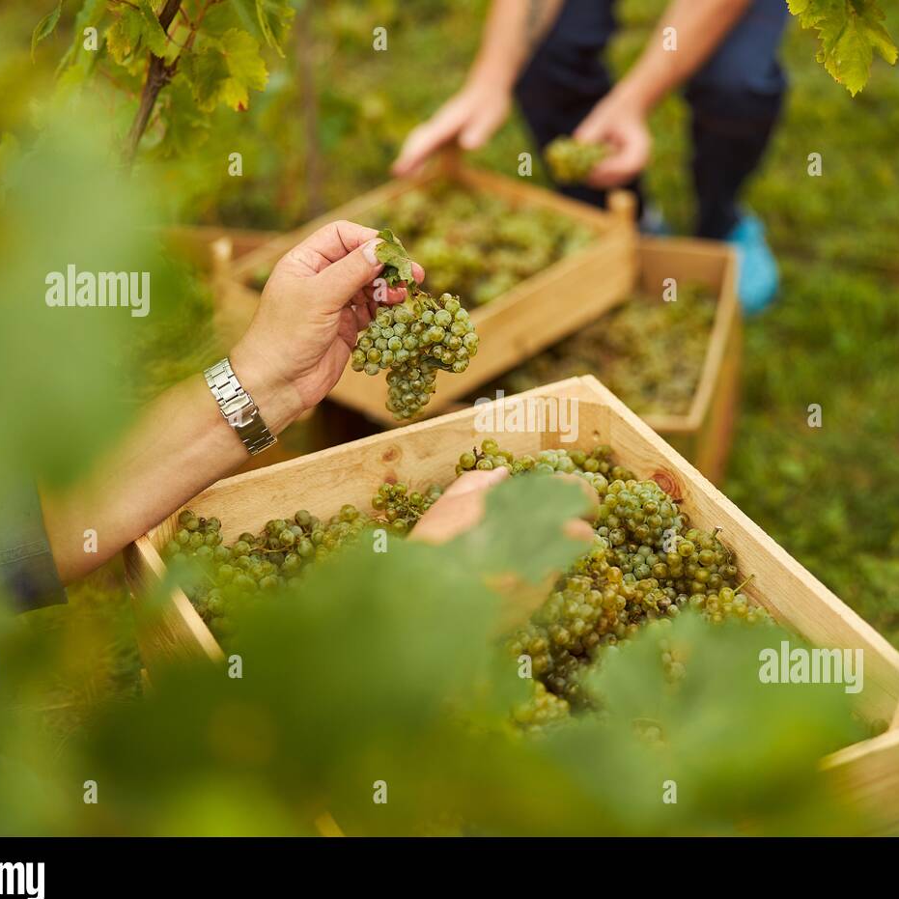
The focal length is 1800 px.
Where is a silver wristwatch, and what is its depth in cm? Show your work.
Location: (238, 407)
Edge pixels: (212, 366), (264, 450)
Apparent size = √((264 - 212)² + (450 - 366)²) = 99 px
True size ≈ 6.5 cm
Distance = focal length × true size / apparent size = 1800 × 6.5 / 99 = 118.2 cm
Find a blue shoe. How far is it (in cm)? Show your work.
Location: (753, 266)
Edge pixels: (746, 212), (760, 313)
Apparent size = √((760 - 746)² + (313 - 212)²) = 102 px
True size ≈ 12.3 cm
Distance = focal length × true size / apparent size = 1800 × 12.3 / 102 = 217.1 cm
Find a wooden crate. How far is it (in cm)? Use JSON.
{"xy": [653, 458], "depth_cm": 124.5}
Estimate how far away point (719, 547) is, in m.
1.195
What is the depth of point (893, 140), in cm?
253.4
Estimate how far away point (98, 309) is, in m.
0.617
